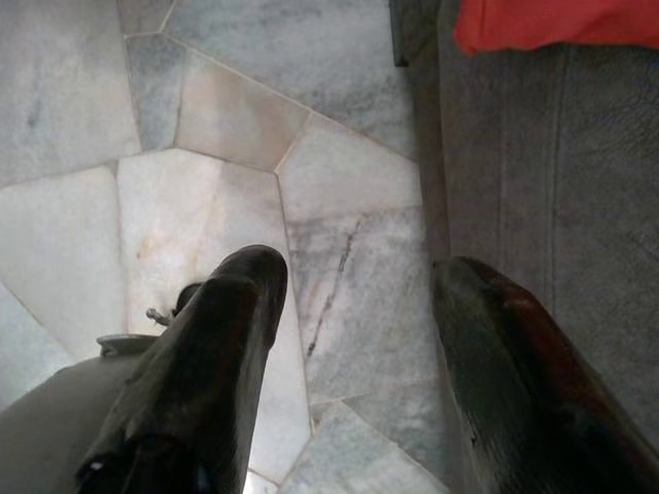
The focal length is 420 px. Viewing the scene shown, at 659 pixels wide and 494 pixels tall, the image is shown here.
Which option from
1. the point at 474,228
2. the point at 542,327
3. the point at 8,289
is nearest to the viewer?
the point at 542,327

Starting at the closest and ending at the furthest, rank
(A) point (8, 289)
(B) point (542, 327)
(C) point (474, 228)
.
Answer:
1. (B) point (542, 327)
2. (C) point (474, 228)
3. (A) point (8, 289)

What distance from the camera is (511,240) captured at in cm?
32.1

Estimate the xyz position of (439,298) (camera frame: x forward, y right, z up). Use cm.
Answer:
(9.8, 2.6, -1.3)

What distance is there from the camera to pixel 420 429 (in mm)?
706

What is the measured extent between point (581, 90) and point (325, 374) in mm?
544

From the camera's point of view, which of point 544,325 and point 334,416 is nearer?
point 544,325

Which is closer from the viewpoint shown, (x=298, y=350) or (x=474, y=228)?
(x=474, y=228)

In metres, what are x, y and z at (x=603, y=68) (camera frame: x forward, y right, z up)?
(0.251, 0.166, 0.105)

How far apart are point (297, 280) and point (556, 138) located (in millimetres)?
458

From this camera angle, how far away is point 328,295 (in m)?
0.68

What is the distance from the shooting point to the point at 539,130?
287 mm

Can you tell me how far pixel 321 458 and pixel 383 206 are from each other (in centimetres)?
42.5

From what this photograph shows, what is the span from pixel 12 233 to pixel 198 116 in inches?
12.70

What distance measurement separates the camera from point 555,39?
212mm

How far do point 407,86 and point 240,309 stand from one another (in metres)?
0.69

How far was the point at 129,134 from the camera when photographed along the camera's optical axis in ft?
2.14

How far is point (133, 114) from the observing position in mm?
646

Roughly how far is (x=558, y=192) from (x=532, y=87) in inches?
2.93

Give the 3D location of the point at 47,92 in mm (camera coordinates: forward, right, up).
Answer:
(630, -429, 229)

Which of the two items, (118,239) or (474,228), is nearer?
(474,228)

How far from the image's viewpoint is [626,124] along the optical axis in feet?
0.82

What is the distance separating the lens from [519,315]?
69mm
